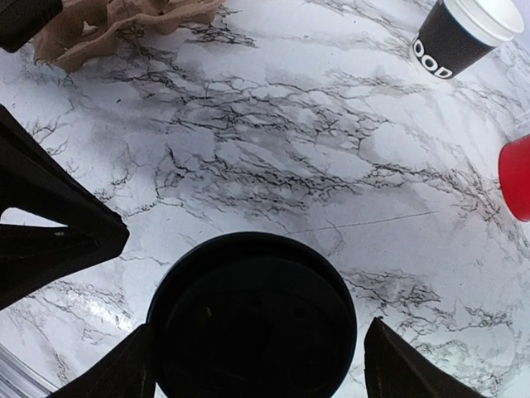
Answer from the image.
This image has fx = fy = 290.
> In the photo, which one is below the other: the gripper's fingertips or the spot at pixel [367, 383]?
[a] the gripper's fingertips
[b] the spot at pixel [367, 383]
b
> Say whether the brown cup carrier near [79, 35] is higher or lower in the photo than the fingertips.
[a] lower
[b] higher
b
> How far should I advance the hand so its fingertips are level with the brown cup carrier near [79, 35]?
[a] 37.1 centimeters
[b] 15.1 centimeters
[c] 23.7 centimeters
c
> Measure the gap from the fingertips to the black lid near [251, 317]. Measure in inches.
0.4 inches
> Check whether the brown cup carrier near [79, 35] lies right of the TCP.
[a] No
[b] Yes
a
